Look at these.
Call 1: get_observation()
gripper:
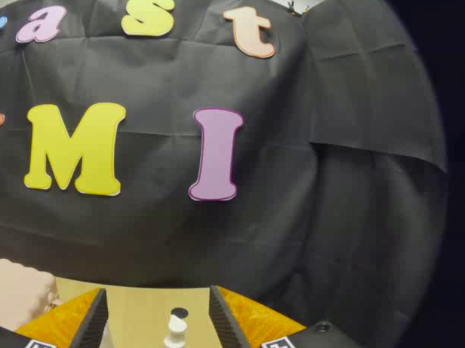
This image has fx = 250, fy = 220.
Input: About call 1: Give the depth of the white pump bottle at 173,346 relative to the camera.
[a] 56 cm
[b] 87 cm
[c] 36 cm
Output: c
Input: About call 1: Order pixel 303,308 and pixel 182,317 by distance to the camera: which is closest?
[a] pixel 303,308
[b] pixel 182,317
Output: b
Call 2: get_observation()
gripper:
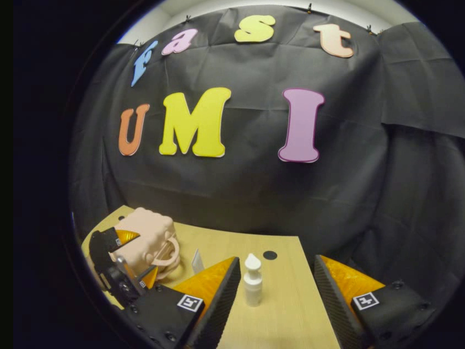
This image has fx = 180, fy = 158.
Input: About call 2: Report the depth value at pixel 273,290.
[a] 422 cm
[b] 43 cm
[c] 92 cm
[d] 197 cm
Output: b
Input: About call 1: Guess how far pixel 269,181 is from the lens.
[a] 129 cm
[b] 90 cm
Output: b
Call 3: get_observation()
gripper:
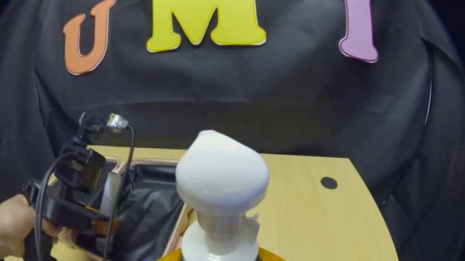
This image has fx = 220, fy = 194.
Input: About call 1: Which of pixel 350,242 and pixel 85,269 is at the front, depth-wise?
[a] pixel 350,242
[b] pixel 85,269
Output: b
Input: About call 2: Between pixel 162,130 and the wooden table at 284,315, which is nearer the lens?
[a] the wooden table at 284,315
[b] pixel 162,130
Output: a
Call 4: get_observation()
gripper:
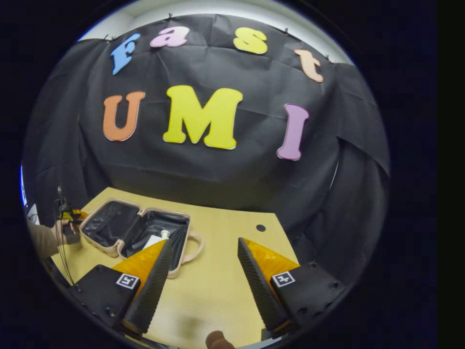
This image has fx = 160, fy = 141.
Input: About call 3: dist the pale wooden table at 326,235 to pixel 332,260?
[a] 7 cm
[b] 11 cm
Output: a
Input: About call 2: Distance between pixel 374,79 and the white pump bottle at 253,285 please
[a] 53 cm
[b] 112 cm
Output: b
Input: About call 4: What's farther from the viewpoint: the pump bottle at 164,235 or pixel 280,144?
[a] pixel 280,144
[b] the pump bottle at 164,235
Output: a
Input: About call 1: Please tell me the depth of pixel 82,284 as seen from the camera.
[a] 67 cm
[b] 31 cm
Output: a
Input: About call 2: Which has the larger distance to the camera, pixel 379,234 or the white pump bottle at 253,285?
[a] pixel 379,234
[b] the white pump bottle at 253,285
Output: a
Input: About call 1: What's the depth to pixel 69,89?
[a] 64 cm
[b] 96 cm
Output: a
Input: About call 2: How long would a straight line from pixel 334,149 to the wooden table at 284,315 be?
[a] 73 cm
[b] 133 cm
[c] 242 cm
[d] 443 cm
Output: a
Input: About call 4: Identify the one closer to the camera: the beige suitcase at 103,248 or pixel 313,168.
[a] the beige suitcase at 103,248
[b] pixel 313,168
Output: a
